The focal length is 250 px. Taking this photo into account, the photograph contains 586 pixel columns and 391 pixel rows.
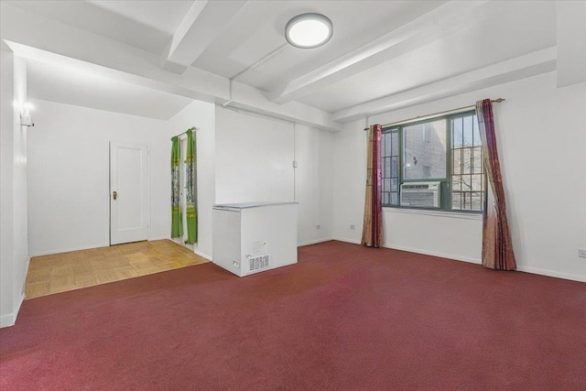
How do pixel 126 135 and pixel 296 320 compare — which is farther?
pixel 126 135

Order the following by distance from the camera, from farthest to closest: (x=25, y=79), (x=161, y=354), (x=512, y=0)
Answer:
(x=25, y=79), (x=512, y=0), (x=161, y=354)

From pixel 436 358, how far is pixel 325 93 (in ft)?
12.5

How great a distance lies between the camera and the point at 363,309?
239 cm

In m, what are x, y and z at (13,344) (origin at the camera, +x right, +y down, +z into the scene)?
(-2.05, 1.10, 1.85)

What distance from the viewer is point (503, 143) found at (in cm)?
356

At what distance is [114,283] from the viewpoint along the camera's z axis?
3068 mm

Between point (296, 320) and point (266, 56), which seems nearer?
point (296, 320)

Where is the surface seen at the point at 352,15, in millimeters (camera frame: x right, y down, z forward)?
(542, -1657, 2316)

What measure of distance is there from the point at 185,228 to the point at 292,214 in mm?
2348

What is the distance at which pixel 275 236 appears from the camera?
3680mm

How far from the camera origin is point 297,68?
3.37 meters

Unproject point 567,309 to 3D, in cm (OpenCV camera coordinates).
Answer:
(255, 106, 235)

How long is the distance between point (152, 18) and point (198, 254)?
11.3 feet

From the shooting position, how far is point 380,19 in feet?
7.84

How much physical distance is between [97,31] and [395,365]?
392 cm

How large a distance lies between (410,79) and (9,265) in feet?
16.3

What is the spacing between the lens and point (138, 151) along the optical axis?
5.44 meters

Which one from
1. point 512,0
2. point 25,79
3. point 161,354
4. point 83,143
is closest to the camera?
point 161,354

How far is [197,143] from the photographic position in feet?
14.5

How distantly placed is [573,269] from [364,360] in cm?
329

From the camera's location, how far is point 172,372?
1574 millimetres
